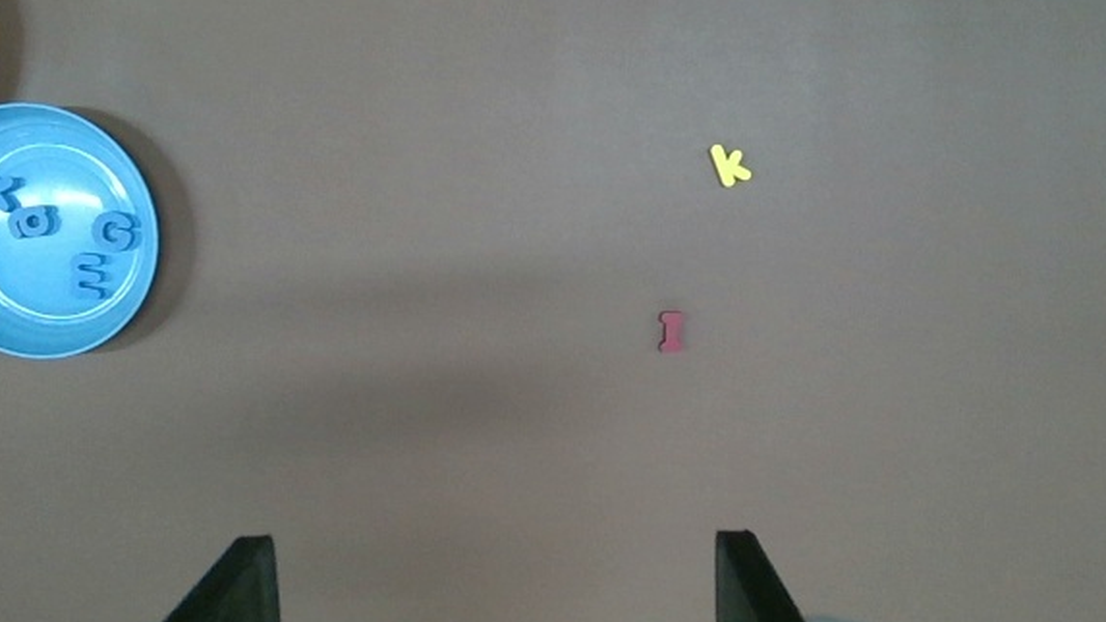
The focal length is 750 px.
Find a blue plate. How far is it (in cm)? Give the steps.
Pixel: (43, 238)
Opposite edges: (41, 105), (41, 358)
Apparent size = 358 − 105 = 253 px
Real size ≈ 19.7 cm
Depth = focal length × real size / apparent size = 750 × 19.7 / 253 = 58.4 cm
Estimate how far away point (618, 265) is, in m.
0.58
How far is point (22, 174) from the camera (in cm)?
58.6
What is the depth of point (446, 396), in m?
0.60
